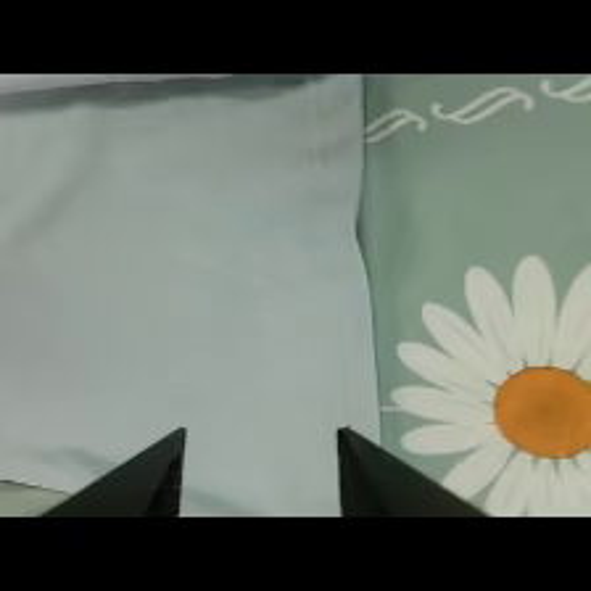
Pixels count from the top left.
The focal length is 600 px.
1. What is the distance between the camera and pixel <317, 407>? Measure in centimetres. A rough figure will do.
29
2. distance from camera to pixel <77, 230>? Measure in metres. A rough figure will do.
0.32
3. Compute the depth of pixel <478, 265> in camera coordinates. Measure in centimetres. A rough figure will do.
23
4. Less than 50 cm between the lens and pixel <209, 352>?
yes
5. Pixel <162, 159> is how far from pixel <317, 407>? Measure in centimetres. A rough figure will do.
14
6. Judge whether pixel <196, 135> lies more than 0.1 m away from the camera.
yes
